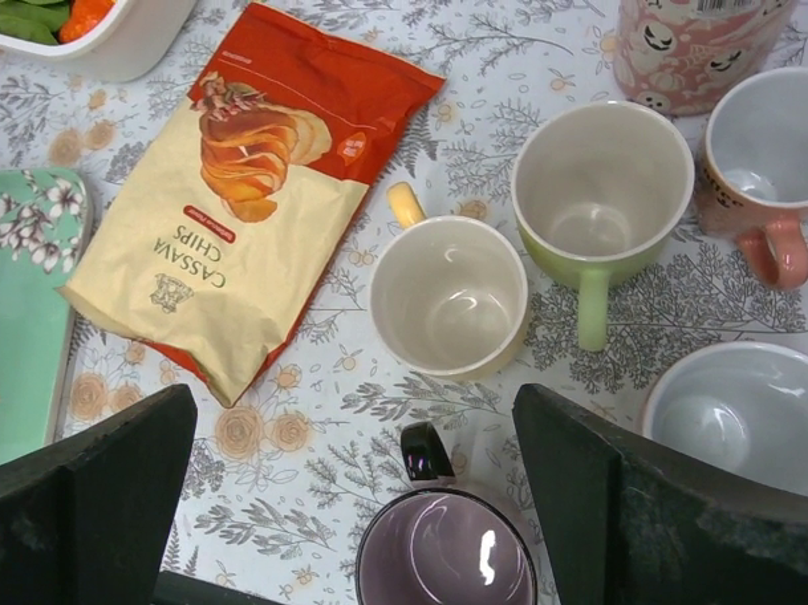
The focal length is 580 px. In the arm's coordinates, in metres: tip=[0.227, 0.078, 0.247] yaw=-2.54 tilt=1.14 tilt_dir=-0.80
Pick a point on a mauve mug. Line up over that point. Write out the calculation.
Mauve mug: at (443, 560)
Going straight down, the gripper lands at: (482, 436)
Error right in the picture ~ -0.026 m
Error up in the picture ~ -0.075 m
Picture right, in the arm's axes = (cos(yaw), sin(yaw)) = (cos(-2.54), sin(-2.54)) = (-0.824, -0.566)
Picture up, in the arm's axes = (-sin(yaw), cos(yaw)) = (0.566, -0.824)
Move = error right * picture right + error up * picture up = -0.026 * (-0.824, -0.566) + (-0.075) * (0.566, -0.824) = (-0.021, 0.077) m
Target = tip + move = (0.227, 0.078) + (-0.021, 0.077) = (0.206, 0.155) m
Distance to move = sqrt((-0.021)**2 + 0.077**2) = 0.080 m
Lined up before moving (within 0.02 m)? 0.080 >= 0.02, so no
